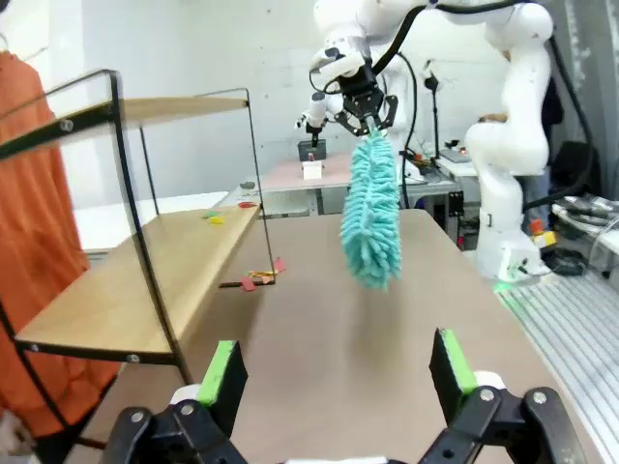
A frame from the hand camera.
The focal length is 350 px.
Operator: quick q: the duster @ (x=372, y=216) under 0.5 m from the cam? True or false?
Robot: true
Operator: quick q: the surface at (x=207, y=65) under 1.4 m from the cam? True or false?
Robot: false
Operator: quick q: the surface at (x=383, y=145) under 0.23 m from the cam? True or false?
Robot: false
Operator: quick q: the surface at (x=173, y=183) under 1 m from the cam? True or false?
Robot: false
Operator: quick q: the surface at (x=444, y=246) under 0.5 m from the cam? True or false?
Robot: false
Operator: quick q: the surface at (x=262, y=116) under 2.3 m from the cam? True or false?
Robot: false
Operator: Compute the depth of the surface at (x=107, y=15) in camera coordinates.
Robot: 1.63 m
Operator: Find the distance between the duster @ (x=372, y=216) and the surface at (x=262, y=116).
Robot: 3.29 m
